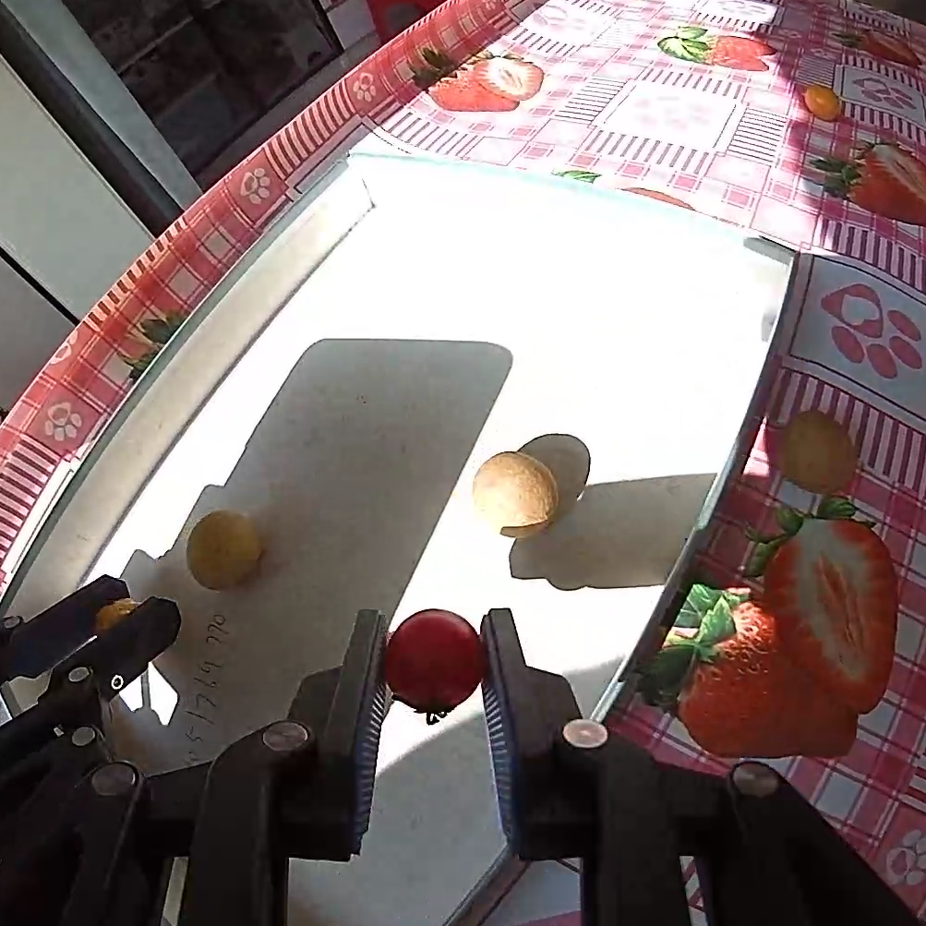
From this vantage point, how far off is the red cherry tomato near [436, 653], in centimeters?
10.7 centimeters
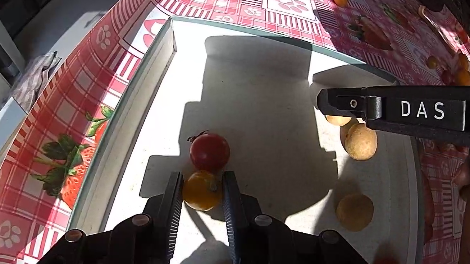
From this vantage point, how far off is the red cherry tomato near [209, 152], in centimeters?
12.0 centimeters
